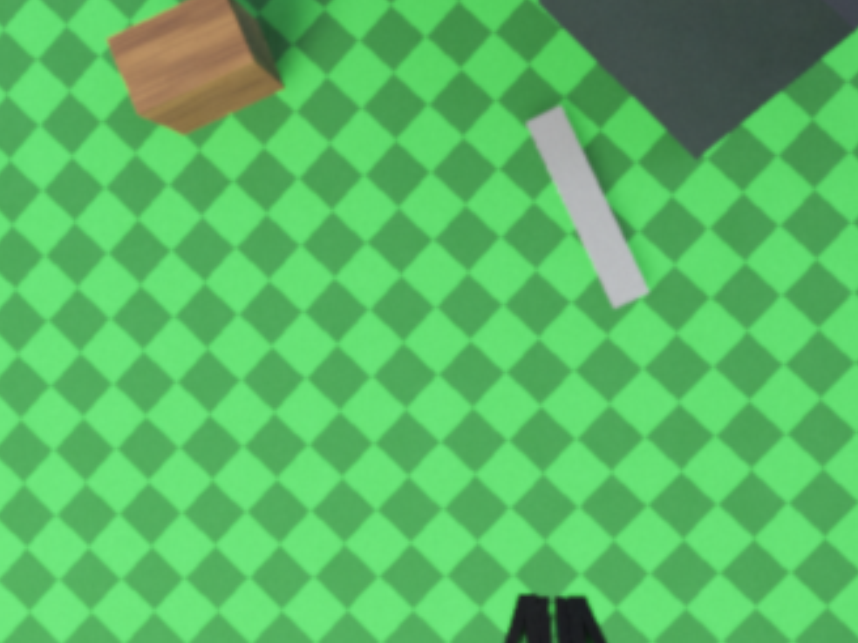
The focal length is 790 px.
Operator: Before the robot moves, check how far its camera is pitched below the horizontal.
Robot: 83°
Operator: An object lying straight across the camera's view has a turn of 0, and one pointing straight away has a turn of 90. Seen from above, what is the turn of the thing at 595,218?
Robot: 65°
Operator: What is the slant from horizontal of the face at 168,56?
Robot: 0°
